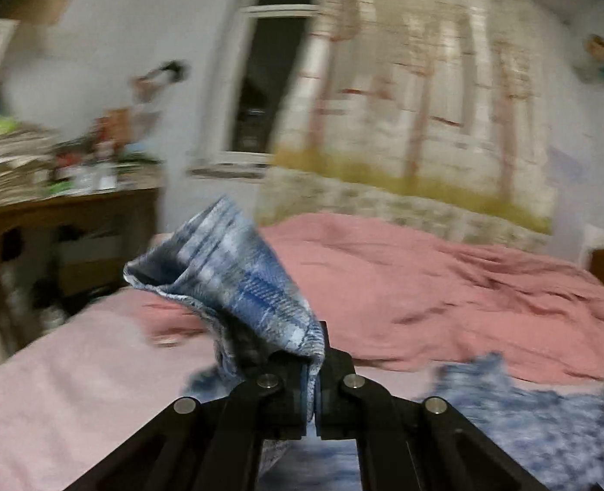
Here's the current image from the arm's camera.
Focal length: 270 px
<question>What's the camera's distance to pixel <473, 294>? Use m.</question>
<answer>0.553 m</answer>
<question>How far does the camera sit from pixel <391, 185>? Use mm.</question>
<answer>1042 mm</answer>
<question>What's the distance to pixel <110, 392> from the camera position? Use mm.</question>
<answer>264 mm</answer>
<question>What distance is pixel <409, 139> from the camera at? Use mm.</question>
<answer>1001 mm</answer>
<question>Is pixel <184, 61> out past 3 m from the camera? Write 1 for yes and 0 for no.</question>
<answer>0</answer>
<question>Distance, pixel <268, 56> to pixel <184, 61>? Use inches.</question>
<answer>18.0 in</answer>
